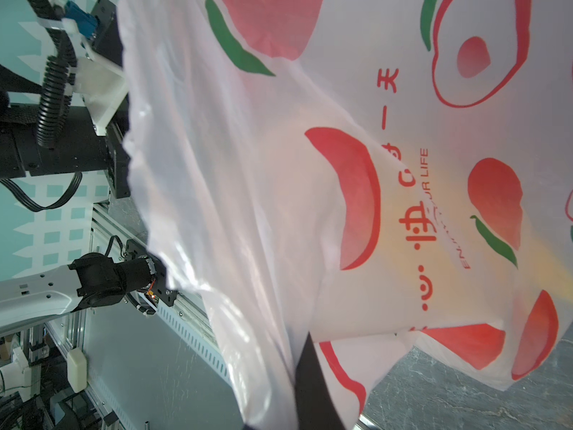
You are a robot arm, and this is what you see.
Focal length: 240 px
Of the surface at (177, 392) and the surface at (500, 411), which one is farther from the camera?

The surface at (177, 392).

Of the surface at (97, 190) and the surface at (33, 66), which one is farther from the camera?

The surface at (97, 190).

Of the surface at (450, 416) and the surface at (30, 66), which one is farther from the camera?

The surface at (30, 66).

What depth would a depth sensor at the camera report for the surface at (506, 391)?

24.5cm.

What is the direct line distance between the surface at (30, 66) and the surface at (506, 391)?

94.4cm.

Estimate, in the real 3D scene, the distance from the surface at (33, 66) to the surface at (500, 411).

95.1cm.

